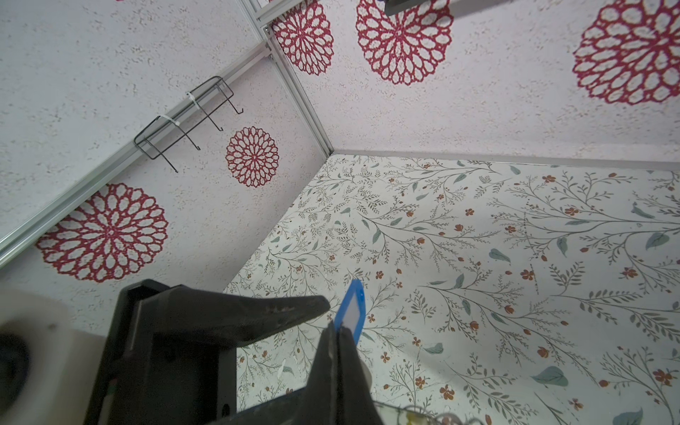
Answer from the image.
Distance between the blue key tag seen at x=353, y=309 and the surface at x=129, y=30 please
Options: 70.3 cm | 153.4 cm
70.3 cm

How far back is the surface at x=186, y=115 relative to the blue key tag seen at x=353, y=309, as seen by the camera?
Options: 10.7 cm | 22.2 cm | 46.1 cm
46.1 cm

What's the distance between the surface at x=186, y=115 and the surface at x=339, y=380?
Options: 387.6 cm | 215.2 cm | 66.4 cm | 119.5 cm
66.4 cm

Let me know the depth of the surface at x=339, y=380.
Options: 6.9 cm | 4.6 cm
6.9 cm

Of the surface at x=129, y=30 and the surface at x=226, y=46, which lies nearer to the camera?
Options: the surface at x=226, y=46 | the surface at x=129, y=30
the surface at x=129, y=30

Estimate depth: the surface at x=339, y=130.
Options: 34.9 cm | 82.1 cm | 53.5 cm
82.1 cm

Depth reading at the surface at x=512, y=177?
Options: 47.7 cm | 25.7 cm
47.7 cm

